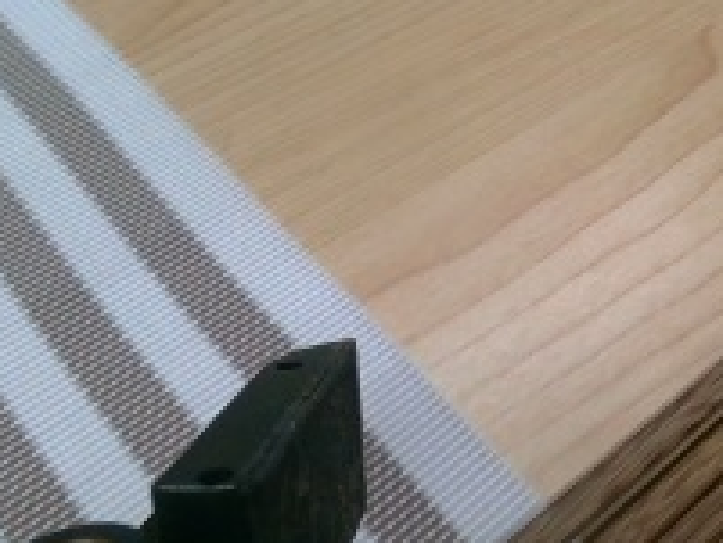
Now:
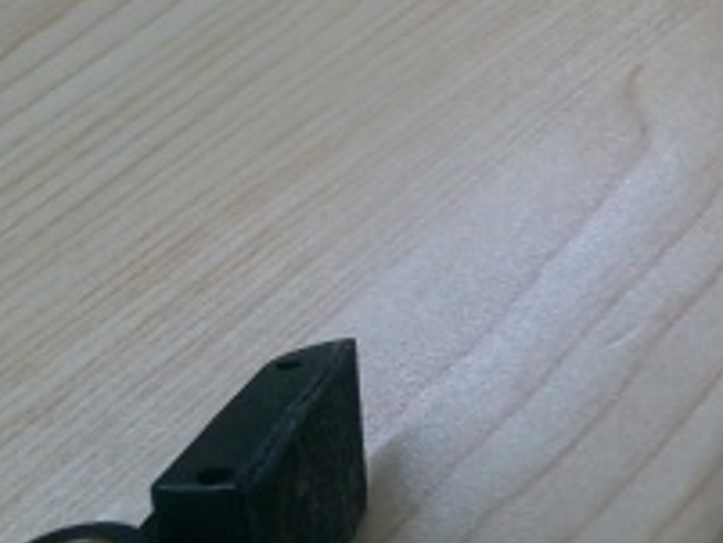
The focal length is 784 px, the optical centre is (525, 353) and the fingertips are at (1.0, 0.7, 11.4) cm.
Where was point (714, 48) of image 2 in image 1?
out of view
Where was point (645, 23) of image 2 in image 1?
[715, 1]
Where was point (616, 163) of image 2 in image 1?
[696, 75]
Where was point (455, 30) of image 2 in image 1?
out of view
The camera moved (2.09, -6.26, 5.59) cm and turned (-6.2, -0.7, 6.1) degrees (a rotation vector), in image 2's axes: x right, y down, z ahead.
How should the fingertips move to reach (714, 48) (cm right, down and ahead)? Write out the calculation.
Match in image 1: out of view, so can't triangulate
Depth ≈ 14.2 cm
Right of the camera = (x − centre x) × depth / focal length = (714 − 525) × 14.2 / 784 = 3.4 cm
Down from the camera = (y − centre y) × depth / focal length = (48 − 353) × 14.2 / 784 = -5.5 cm
From the fingertips = (right, down, depth) − fingertips = (3.4, -5.5, 14.2) − (1.0, 0.7, 11.4) = (2.4, -6.2, 2.8) cm
Would the fingertips close on that exact spot? no
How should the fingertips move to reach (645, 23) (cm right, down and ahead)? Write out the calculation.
Match in image 1: (715, 1)
Lens distortion: small
Corrected for the turn = (715, 1) rotated by (6.2, 0.7, -6.1) degrees = (691, -128)
Parallax in y = -128 − 23 = -151 px
Pixels from centre = -128 − 353 = -481 px
Depth = (focal length × move down − pixels from centre × move ahead) / parallax = (784 × (-6.26) − (-481) × 5.59) / (-151) = (-4907.84 − (-2688.79)) / (-151) = -2219.05 / (-151) = 14.7 cm
Right of the camera = (x − centre x) × depth / focal length = (645 − 525) × 14.7 / 784 = 2.2 cm
Down from the camera = (y − centre y) × depth / focal length = (23 − 353) × 14.7 / 784 = -6.2 cm
From the fingertips = (right, down, depth) − fingertips = (2.2, -6.2, 14.7) − (1.0, 0.7, 11.4) = (1.2, -6.9, 3.3) cm
Would the fingertips close on that exact spot? no
